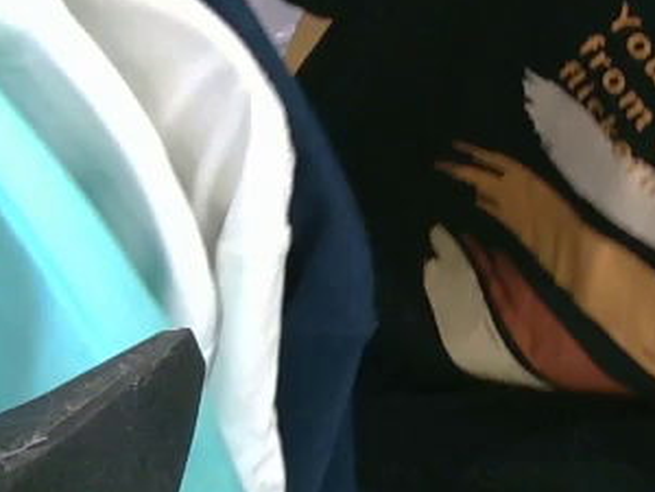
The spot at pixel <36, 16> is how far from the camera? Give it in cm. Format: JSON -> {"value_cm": 25.4}
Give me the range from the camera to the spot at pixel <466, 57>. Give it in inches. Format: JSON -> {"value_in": 13.8}
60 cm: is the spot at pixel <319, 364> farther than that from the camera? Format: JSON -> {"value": false}
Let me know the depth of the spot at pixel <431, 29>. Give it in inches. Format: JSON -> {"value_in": 13.8}
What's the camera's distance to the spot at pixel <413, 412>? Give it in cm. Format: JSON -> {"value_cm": 40.1}
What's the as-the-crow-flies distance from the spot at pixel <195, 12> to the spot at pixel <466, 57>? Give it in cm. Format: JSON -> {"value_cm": 13.0}
